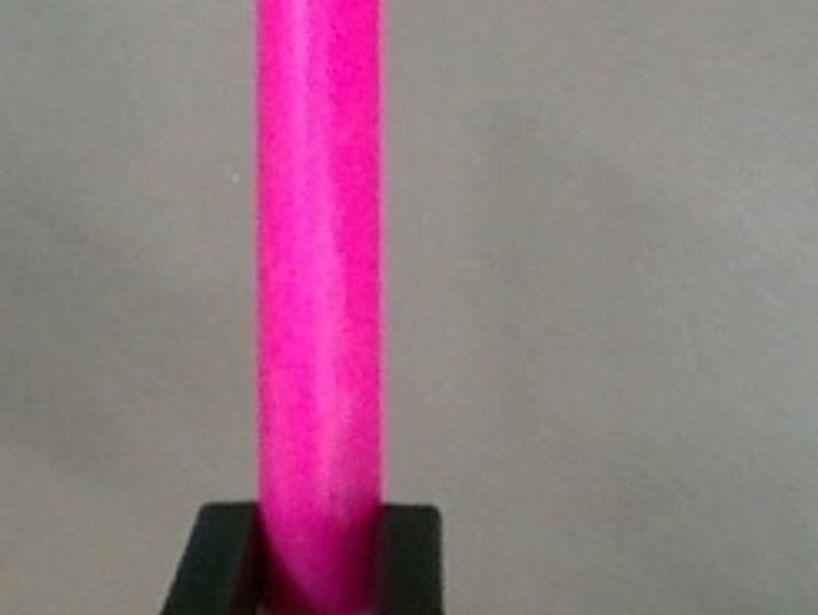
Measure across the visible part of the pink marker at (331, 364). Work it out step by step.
Physical size ~ 1.4 cm
Edge pixels: (261, 364), (380, 364)
Size in pixels = 380 - 261 = 119 px
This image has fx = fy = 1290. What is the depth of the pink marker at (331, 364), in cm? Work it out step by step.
Depth = focal length * physical size / size in pixels = 1290 * 1.4 / 119 = 15.2 cm
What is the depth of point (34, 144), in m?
0.309
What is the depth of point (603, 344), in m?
0.303
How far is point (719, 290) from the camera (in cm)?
30.1
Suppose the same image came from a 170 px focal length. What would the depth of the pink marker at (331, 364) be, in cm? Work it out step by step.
Depth = focal length * physical size / size in pixels = 170 * 1.4 / 119 = 2.0 cm
